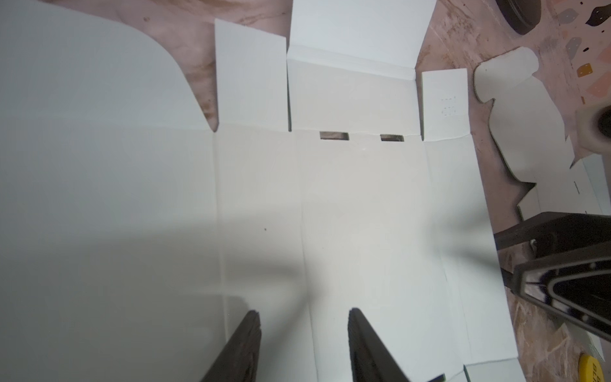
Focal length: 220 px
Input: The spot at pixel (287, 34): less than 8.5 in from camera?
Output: Yes
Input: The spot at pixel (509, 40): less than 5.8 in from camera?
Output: No
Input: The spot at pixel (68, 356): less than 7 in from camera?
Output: Yes
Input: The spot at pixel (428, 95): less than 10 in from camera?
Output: Yes
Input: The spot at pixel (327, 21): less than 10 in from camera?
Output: Yes
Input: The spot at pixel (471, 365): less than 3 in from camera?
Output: No
